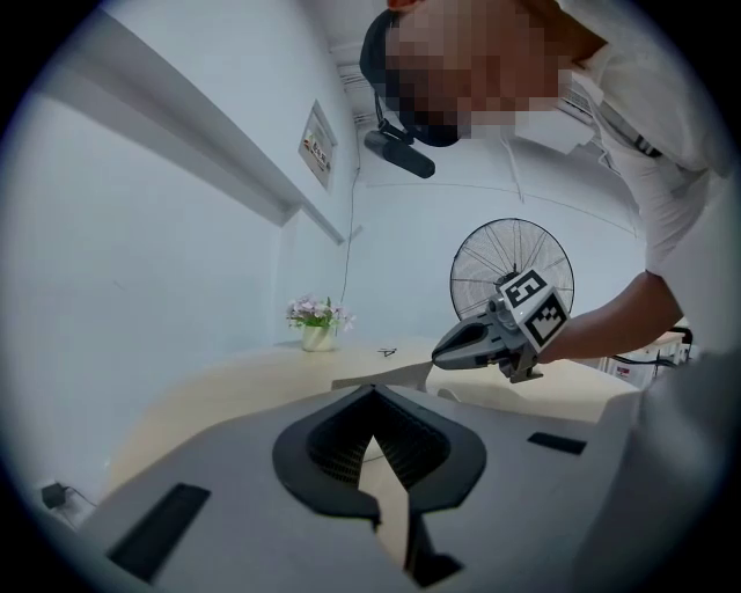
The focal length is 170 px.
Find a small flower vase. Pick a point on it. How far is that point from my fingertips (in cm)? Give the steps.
Where the fingertips would meet: at (384, 378), depth ≈ 11.0 cm
Small flower vase: at (317, 338), depth ≈ 52.4 cm
Forward = object depth - fingertip depth = 52.4 - 11.0 = 41.4 cm
Right of the fingertips ≈ -17.8 cm
Down from the fingertips ≈ 7.3 cm
Total distance = √(forward² + right² + down²) = √(41.4² + (-17.8)² + 7.3²) = 45.7 cm
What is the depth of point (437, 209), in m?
1.52
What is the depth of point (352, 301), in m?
1.60
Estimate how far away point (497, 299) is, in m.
0.23
